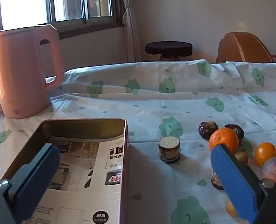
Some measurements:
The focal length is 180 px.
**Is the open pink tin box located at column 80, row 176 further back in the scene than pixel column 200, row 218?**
yes

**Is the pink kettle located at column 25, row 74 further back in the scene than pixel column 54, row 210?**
yes

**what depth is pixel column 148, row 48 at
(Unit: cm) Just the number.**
208.5

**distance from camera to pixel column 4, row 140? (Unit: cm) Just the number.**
30.2

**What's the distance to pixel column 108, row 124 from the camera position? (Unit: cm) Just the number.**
29.1

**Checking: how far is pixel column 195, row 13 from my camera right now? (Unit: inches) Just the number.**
84.5

